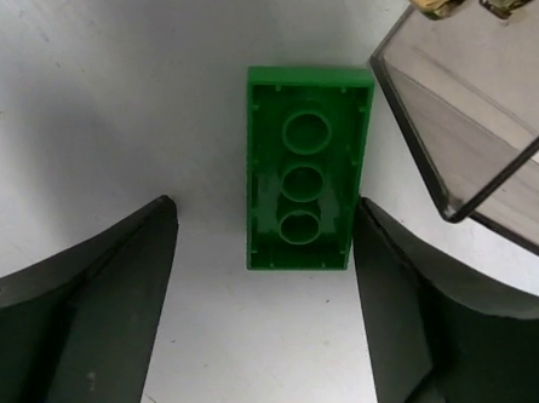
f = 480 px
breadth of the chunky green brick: 3.0 cm
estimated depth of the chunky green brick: 12.0 cm
